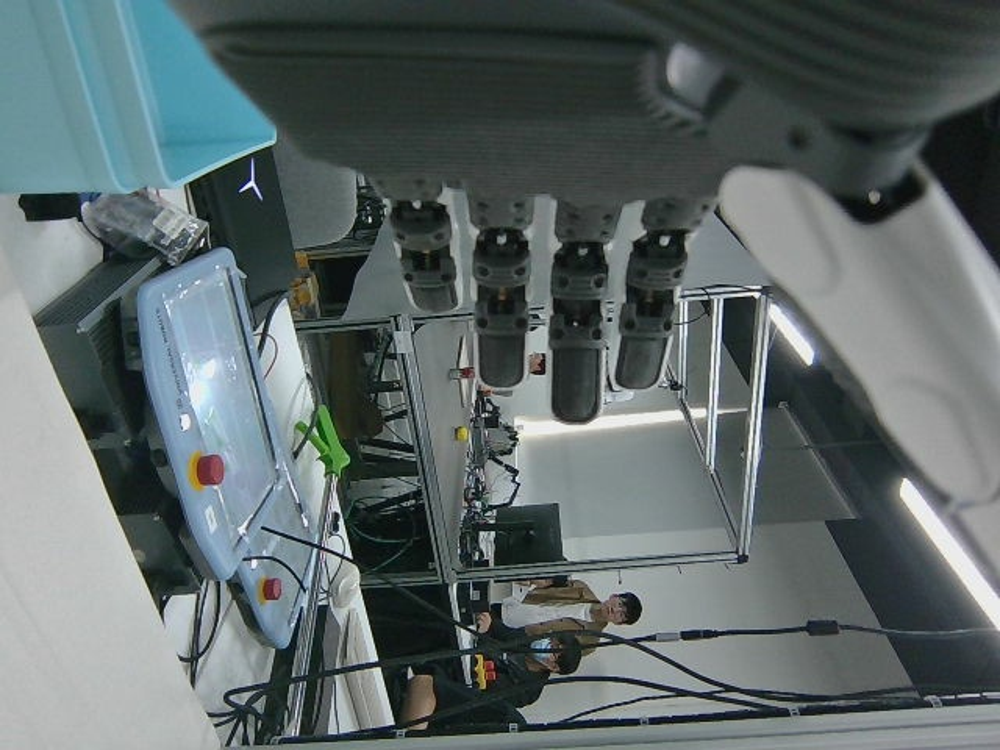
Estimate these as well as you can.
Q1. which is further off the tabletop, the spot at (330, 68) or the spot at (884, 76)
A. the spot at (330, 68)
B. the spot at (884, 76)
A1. B

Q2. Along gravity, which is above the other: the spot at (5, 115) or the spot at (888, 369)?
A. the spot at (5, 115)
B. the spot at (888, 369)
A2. B

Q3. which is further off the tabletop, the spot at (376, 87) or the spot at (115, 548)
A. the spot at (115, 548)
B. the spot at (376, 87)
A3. B

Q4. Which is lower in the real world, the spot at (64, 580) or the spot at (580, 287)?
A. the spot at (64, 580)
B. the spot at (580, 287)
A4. A

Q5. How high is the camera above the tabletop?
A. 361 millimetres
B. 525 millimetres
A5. A

